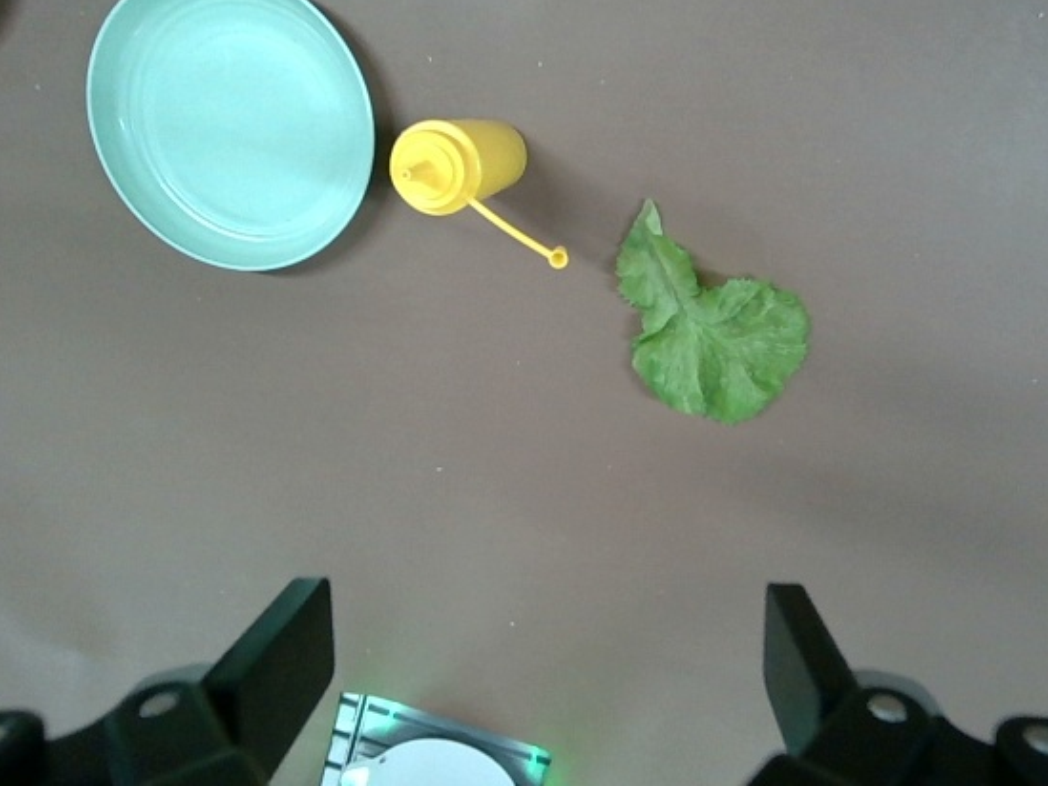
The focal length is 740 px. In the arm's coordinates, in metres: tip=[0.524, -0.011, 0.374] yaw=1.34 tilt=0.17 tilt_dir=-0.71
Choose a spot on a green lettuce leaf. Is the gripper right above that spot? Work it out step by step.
Green lettuce leaf: pixel (716, 348)
Spot straight below the gripper: (625, 276)
Offset right in the picture ≈ 0.065 m
Offset up in the picture ≈ -0.052 m
Picture right, in the arm's axes = (cos(yaw), sin(yaw)) = (cos(1.34), sin(1.34)) = (0.229, 0.973)
Picture up, in the arm's axes = (-sin(yaw), cos(yaw)) = (-0.973, 0.229)
Move = offset right × picture right + offset up × picture up = 0.065 × (0.229, 0.973) + (-0.052) × (-0.973, 0.229) = (0.065, 0.051) m
Target = tip + move = (0.524, -0.011) + (0.065, 0.051) = (0.589, 0.040) m
Length of the move = √(0.065² + 0.051²) = 0.083 m
Lined up (within 0.02 m)? 0.083 ≥ 0.02, so no
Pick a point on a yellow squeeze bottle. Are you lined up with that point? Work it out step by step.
Yellow squeeze bottle: pixel (449, 165)
Spot straight below the gripper: (625, 276)
Offset right in the picture ≈ -0.080 m
Offset up in the picture ≈ 0.084 m
Picture right, in the arm's axes = (cos(yaw), sin(yaw)) = (cos(1.34), sin(1.34)) = (0.229, 0.973)
Picture up, in the arm's axes = (-sin(yaw), cos(yaw)) = (-0.973, 0.229)
Move = offset right × picture right + offset up × picture up = -0.080 × (0.229, 0.973) + 0.084 × (-0.973, 0.229) = (-0.100, -0.059) m
Target = tip + move = (0.524, -0.011) + (-0.100, -0.059) = (0.424, -0.070) m
Length of the move = √((-0.100)² + (-0.059)²) = 0.116 m
Lined up (within 0.02 m)? 0.116 ≥ 0.02, so no
